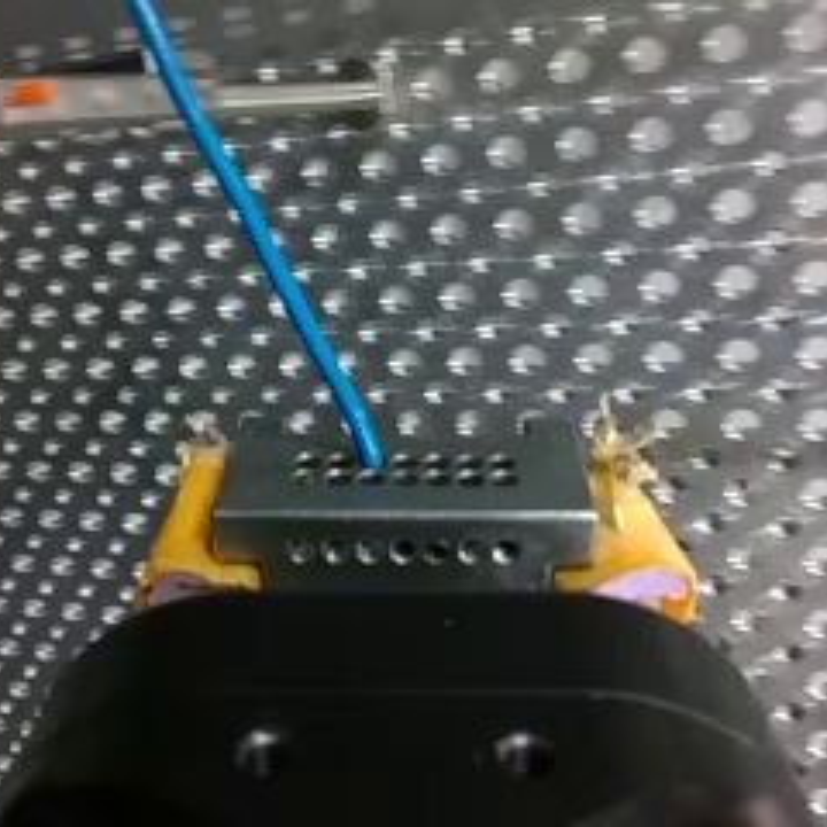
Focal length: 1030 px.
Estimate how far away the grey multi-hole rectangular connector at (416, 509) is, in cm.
11.8
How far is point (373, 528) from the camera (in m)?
0.12
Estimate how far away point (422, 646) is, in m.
0.08
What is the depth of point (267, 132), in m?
0.32
